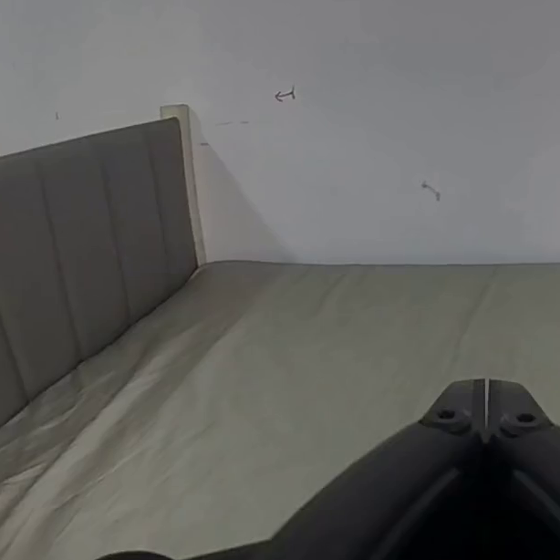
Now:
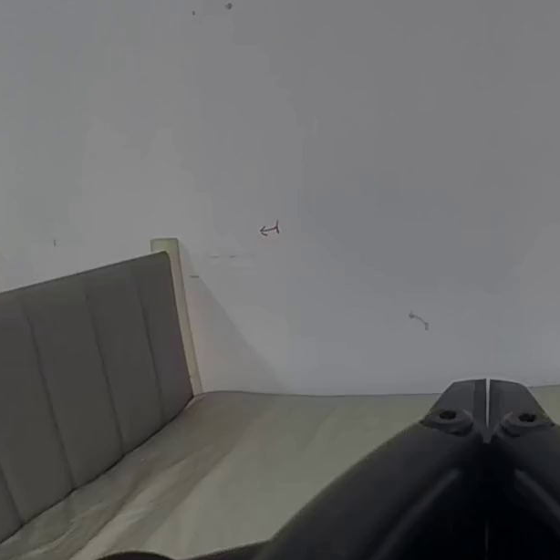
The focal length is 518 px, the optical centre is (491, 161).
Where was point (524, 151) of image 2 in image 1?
[548, 29]
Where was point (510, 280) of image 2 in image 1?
[524, 155]
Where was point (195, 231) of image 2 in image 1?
[206, 97]
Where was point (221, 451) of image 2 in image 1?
[231, 317]
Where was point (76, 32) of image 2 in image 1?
out of view
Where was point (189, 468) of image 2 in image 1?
[200, 334]
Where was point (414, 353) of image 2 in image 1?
[424, 224]
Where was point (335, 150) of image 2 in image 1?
[357, 17]
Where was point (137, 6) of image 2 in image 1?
out of view
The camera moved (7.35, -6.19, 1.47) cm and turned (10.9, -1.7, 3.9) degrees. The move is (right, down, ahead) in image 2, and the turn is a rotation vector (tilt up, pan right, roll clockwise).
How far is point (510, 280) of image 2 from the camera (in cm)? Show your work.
Same point in image 1: (524, 155)
Lens distortion: small
Without the rotation = (524, 155) rotated by (-10.9, 1.7, -3.9) degrees = (543, 252)
Disparity in x = 543 − 510 = 33 px
Pixels from centre = 543 − 491 = 52 px
Depth = (focal length × move right − pixels from centre × move ahead) / disparity = (518 × 7.35 − 52 × 1.47) / 33 = (3807.3 − 76.44) / 33 = 3730.86 / 33 = 113.1 cm
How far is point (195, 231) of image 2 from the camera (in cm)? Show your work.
Same point in image 1: (206, 97)
Lens distortion: too large to triangulate
Estimated depth ≈ 111.8 cm
